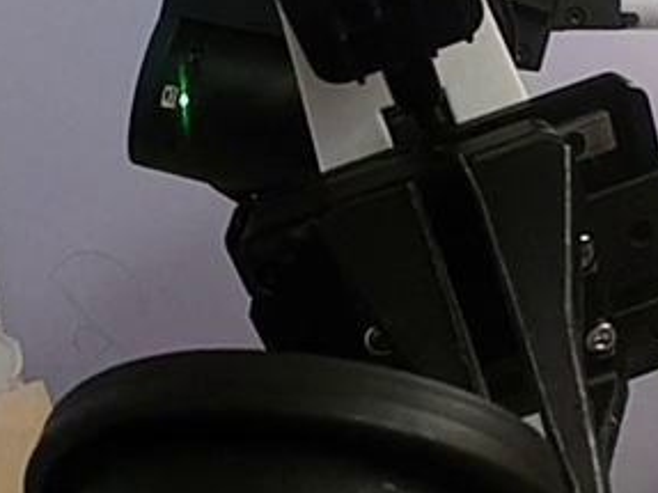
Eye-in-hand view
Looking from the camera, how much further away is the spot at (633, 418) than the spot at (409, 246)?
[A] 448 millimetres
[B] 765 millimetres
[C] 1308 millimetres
A

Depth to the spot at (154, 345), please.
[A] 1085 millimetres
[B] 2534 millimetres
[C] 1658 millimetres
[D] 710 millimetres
D

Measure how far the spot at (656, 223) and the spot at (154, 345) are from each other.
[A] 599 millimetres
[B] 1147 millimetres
A

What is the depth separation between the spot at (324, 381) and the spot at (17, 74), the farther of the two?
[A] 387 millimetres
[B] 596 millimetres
B

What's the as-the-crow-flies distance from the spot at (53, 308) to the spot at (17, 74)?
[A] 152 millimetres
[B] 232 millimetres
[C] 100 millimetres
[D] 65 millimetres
B

